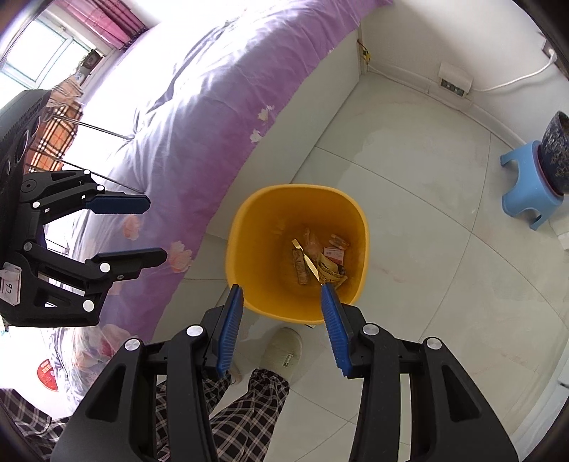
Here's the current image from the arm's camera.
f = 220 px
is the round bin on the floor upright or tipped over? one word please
upright
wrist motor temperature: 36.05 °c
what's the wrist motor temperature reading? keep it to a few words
36.05 °c
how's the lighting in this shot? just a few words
bright, with daylight from a window
closest to cam between point (427, 262) and the bed at (198, 117)?
the bed at (198, 117)
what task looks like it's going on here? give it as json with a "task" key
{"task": "putting trash in a bin"}
Estimate the distance from the camera to the yellow waste bin at (249, 217).
~38 centimeters
